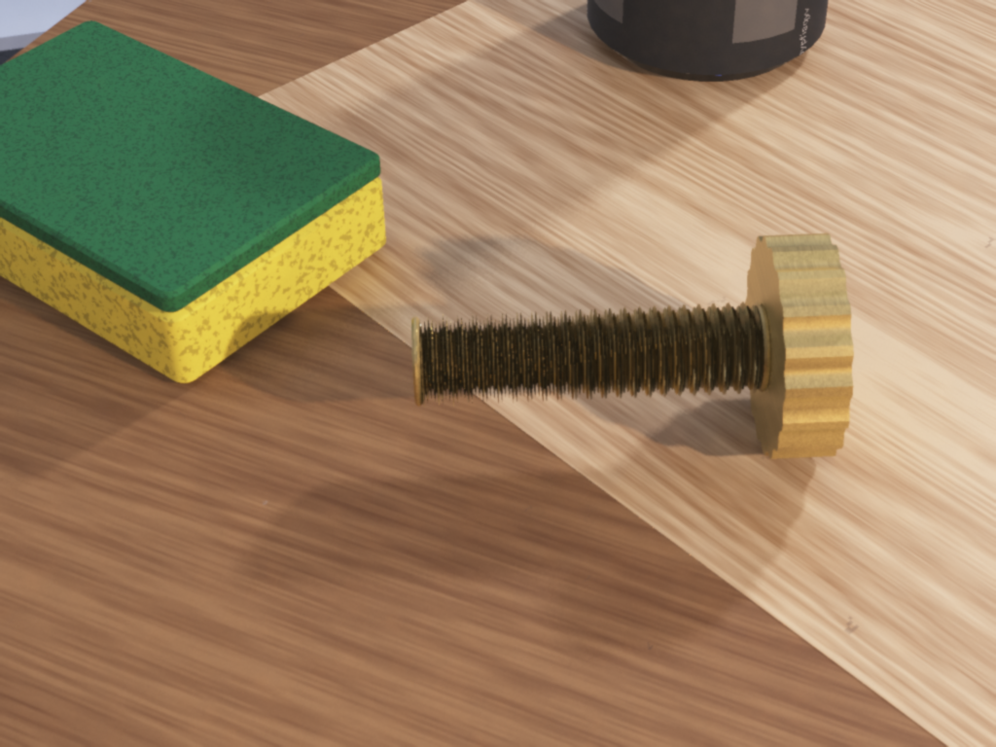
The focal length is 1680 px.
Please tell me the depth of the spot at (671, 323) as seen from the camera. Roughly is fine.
35 cm

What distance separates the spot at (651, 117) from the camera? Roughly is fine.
47 cm

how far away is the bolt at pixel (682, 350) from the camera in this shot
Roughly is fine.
35 cm

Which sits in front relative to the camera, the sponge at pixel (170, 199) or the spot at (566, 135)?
the sponge at pixel (170, 199)

